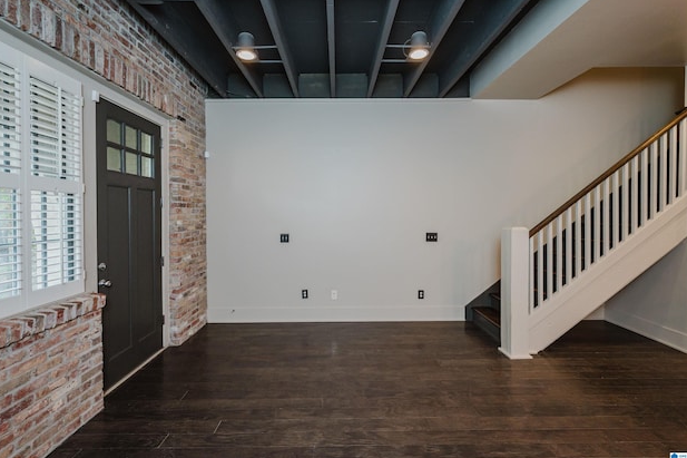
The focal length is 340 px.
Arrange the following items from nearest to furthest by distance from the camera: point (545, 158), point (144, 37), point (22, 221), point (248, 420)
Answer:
point (22, 221) → point (248, 420) → point (144, 37) → point (545, 158)

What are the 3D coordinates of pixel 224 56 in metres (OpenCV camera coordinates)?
(-1.38, -2.00, 3.89)

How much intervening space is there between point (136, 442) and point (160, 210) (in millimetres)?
2075

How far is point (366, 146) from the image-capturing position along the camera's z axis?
436 centimetres

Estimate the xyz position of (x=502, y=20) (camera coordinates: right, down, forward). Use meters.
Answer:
(1.29, -1.68, 2.72)

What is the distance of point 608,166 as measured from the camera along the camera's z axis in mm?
4323

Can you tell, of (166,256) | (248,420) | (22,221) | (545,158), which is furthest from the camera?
(545,158)

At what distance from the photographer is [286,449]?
6.66 ft

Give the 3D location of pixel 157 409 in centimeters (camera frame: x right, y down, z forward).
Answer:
(-134, 130, 243)

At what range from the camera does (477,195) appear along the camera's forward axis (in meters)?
4.38

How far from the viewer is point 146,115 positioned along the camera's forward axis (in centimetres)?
313

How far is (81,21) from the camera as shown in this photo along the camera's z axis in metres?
2.23

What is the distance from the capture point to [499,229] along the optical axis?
439 centimetres

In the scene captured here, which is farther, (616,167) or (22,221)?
(616,167)

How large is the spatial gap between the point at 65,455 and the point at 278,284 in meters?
2.61

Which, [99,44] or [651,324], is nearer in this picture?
[99,44]

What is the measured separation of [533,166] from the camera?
434 cm

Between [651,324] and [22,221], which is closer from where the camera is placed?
[22,221]

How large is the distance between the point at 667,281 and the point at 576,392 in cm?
203

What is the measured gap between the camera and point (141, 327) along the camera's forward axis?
122 inches

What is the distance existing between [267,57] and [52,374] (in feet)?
11.1

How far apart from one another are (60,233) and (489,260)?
171 inches

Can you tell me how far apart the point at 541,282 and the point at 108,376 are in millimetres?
3929
